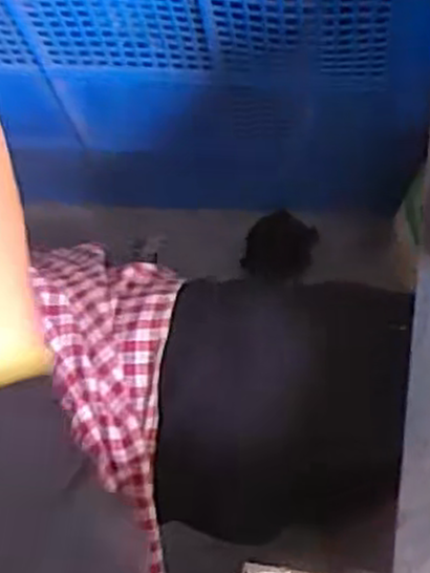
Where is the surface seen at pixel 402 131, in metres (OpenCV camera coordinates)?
(0.197, -0.163, 0.822)

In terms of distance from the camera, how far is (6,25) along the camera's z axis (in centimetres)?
74.8

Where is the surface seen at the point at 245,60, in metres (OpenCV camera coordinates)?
(0.029, -0.214, 0.746)

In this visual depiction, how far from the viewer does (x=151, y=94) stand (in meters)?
0.821

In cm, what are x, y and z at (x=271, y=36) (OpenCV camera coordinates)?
(5.0, -22.4, 70.2)

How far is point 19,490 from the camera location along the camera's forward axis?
358 mm

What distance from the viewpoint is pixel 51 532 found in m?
0.353

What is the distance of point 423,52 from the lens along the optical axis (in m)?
0.693

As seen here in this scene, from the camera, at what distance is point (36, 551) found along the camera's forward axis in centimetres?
35.2

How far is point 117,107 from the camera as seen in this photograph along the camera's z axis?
2.800 ft

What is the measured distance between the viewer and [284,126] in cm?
84.5

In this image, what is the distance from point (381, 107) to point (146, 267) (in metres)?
0.350

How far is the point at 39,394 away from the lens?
1.200 ft
